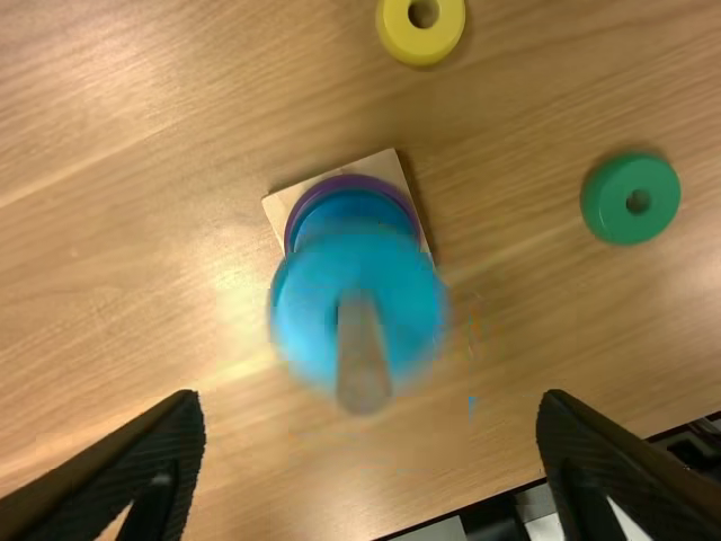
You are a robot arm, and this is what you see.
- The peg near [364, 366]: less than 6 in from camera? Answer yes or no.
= yes
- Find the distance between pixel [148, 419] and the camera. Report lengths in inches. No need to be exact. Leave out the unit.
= 3
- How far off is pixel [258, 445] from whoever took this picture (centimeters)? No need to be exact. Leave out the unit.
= 33
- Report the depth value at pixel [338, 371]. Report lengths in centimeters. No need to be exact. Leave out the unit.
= 11
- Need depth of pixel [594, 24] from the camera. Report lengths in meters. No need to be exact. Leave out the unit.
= 0.26
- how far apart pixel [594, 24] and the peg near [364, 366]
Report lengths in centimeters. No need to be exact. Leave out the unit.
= 26
